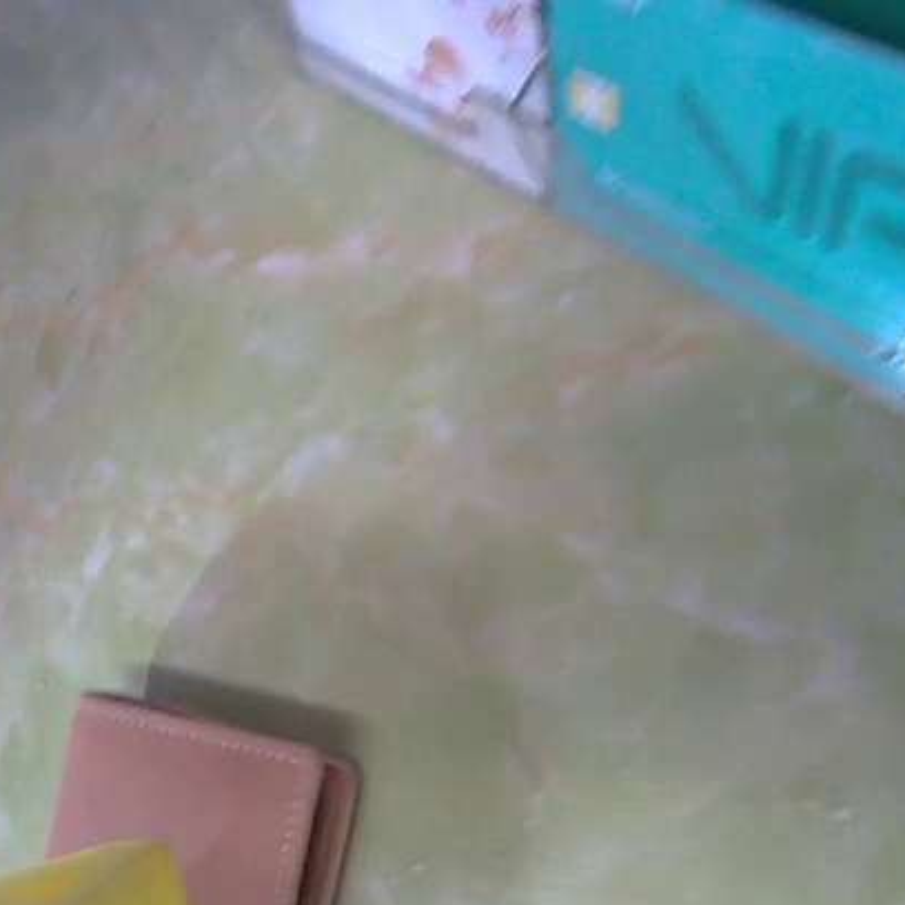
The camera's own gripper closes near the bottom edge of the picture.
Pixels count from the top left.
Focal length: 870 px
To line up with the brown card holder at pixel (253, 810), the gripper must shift left.
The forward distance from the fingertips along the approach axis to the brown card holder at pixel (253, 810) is 7 centimeters.
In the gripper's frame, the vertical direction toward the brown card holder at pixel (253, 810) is down.
